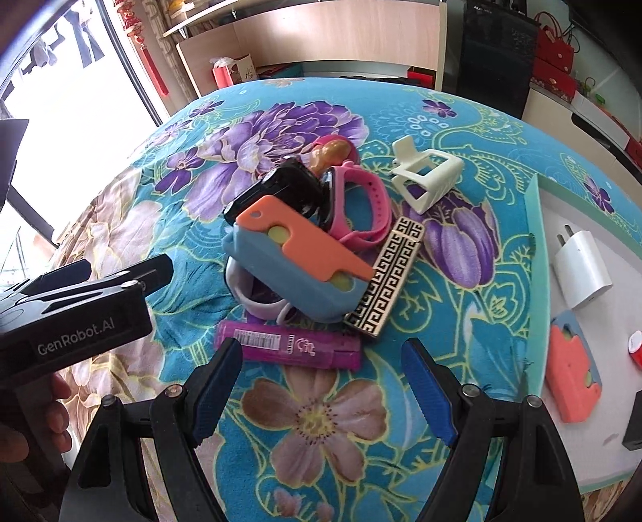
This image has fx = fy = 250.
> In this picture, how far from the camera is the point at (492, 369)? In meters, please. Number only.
0.107
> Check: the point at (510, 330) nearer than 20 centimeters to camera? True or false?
true
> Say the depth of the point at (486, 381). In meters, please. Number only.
0.104
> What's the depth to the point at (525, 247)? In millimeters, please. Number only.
137
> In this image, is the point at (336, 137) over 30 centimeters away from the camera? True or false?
false
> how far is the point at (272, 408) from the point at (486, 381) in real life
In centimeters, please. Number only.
11.9
